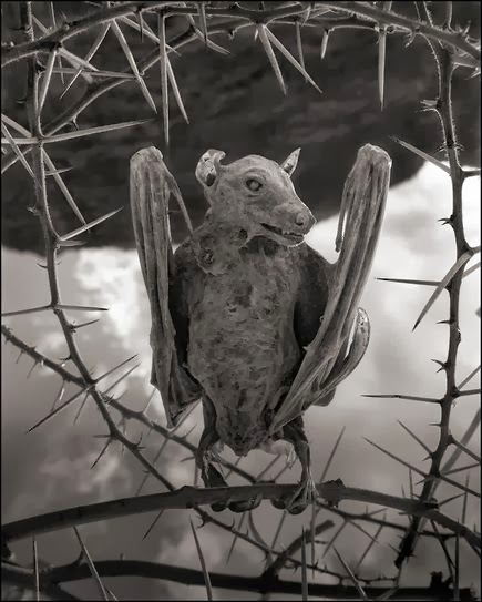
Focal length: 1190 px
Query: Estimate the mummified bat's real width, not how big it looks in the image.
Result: 8.8 centimetres
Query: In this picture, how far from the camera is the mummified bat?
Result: 49.3 centimetres
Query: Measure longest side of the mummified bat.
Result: 14.5 centimetres
